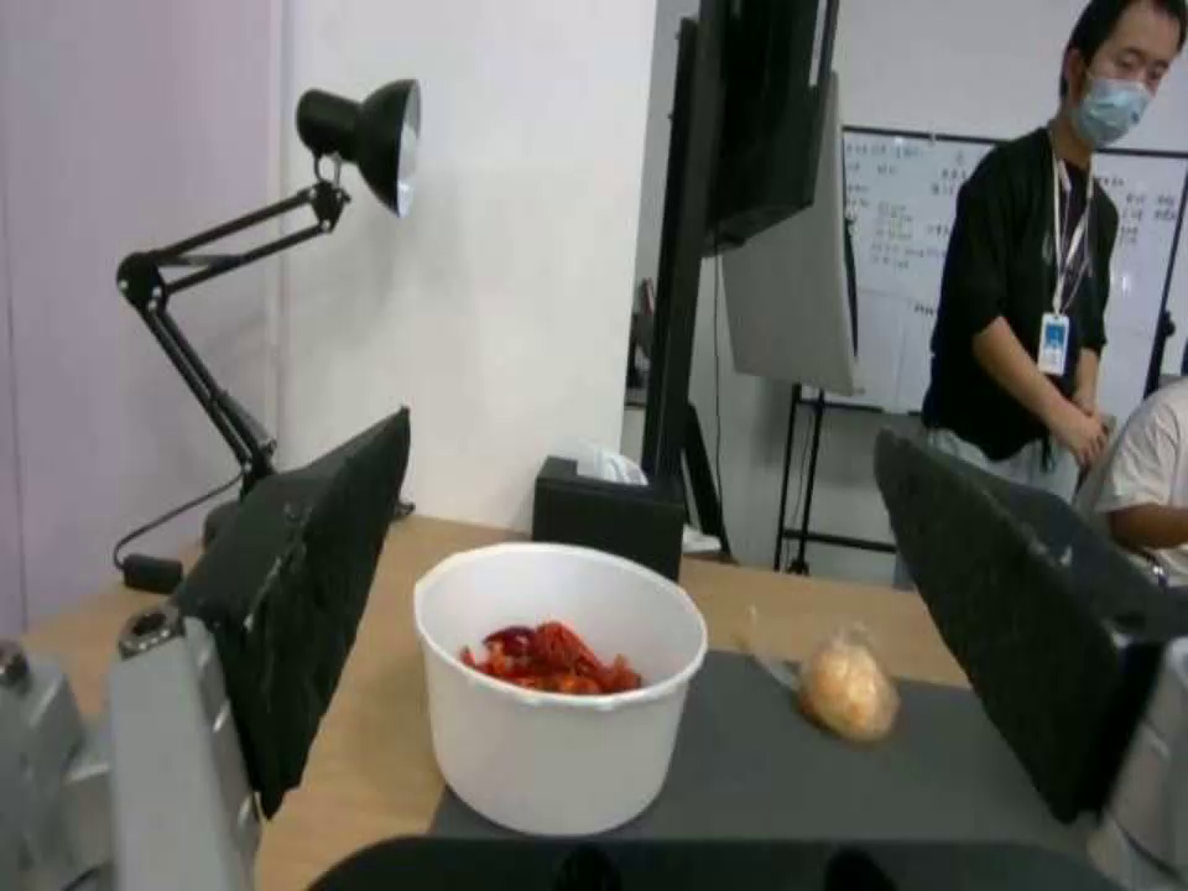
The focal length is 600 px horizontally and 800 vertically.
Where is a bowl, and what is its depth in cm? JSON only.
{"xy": [546, 762], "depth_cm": 38.8}
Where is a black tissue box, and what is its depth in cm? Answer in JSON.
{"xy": [616, 517], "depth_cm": 78.5}
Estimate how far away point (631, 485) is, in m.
0.812
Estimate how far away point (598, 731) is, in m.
0.382
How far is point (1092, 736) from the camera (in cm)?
7.6
